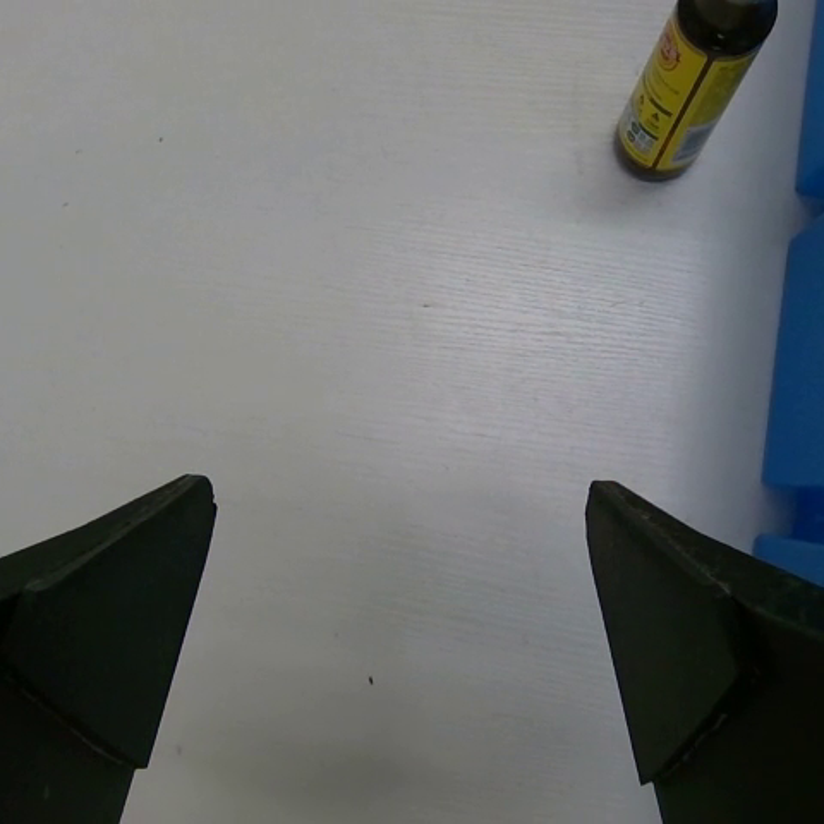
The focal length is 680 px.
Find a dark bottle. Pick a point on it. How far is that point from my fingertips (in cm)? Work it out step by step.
Where the fingertips would meet: pixel (395, 494), depth ≈ 14.9 cm
Dark bottle: pixel (713, 38), depth ≈ 25.3 cm
Forward = object depth - fingertip depth = 25.3 - 14.9 = 10.4 cm
Right of the fingertips ≈ 11.7 cm
Down from the fingertips ≈ -16.1 cm
Total distance = sqrt(forward^2 + right^2 + down^2) = sqrt(10.4^2 + 11.7^2 + (-16.1)^2) = 22.5 cm
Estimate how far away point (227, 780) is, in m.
0.344
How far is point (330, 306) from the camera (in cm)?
36.1
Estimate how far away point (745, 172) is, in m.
0.351
